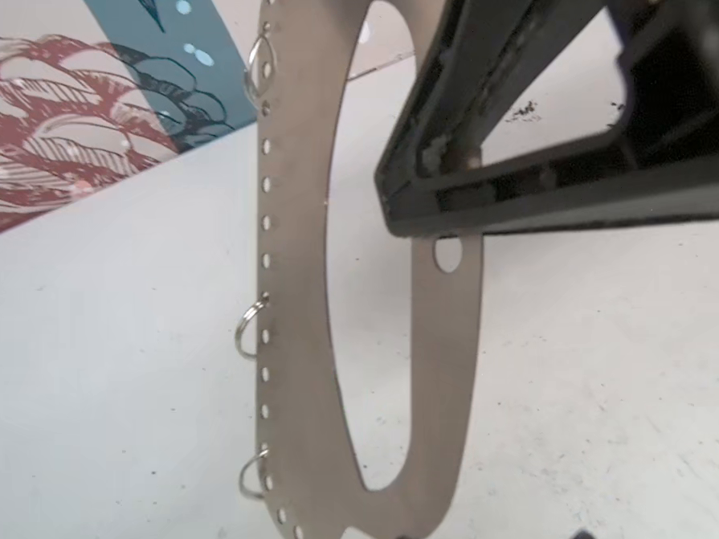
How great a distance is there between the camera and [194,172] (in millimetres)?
503

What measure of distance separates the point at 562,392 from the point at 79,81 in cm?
44.9

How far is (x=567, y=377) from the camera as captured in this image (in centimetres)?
29.0

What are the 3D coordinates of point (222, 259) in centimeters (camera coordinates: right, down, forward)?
(-9.3, -0.7, 42.8)

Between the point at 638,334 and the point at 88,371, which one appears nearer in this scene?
the point at 638,334

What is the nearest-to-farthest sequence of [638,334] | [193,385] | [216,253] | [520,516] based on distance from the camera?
[520,516] < [638,334] < [193,385] < [216,253]

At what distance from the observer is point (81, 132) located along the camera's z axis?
52.9cm

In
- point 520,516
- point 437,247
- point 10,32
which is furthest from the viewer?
point 10,32

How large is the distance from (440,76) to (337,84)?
2.06 inches

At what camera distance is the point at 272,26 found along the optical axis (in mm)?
156

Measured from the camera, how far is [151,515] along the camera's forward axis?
323 millimetres

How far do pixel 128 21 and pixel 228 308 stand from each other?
252 millimetres

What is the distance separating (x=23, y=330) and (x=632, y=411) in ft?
1.326

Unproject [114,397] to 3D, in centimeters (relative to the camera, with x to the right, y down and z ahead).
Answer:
(-14.1, 7.2, 37.8)

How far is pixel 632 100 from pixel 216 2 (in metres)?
0.507

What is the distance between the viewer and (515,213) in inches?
3.24

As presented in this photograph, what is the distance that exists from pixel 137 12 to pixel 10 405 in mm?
289

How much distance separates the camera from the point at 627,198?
0.061 m

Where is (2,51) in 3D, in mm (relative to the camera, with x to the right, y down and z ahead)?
(-259, -155, 479)

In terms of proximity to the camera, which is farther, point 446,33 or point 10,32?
point 10,32

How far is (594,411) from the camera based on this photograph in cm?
27.5

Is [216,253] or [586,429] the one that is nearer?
[586,429]

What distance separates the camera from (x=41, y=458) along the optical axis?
0.368 metres
